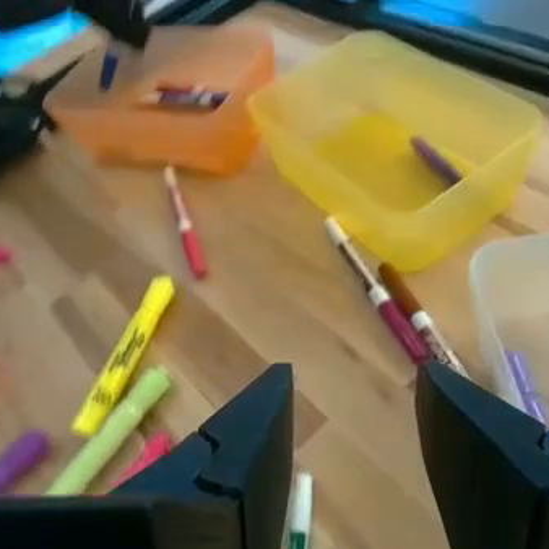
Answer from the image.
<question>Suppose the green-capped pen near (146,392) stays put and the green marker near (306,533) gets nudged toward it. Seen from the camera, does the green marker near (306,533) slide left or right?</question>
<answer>left</answer>
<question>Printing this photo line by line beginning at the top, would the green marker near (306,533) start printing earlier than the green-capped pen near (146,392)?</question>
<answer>no</answer>
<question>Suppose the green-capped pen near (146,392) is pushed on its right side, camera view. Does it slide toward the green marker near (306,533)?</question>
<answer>no</answer>
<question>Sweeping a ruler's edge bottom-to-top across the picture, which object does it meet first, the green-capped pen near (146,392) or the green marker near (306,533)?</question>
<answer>the green marker</answer>
